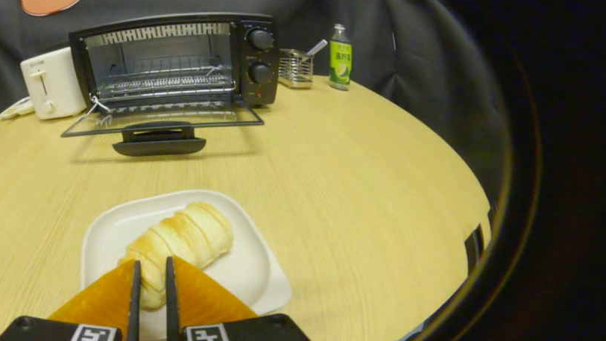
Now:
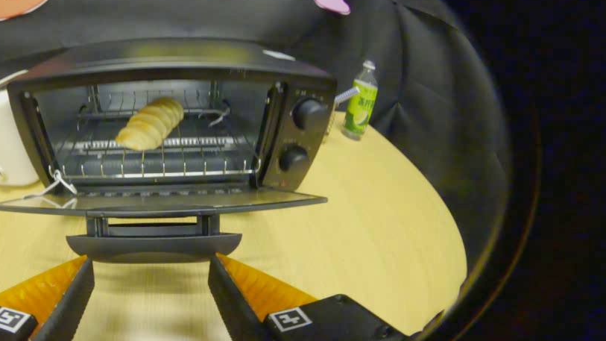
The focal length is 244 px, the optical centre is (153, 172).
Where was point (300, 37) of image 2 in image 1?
[290, 18]
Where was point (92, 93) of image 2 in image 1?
[120, 58]
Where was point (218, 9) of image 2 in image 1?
[216, 0]
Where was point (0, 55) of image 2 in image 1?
[43, 43]
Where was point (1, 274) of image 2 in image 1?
[42, 161]
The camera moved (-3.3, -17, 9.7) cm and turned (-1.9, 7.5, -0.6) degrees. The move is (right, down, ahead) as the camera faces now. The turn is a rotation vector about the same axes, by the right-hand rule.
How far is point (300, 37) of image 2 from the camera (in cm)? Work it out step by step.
In image 1: (290, 18)
Lens distortion: too large to triangulate
Estimated depth ≈ 50.2 cm
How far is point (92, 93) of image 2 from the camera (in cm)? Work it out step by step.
In image 1: (120, 58)
Lens distortion: too large to triangulate
Estimated depth ≈ 39.9 cm
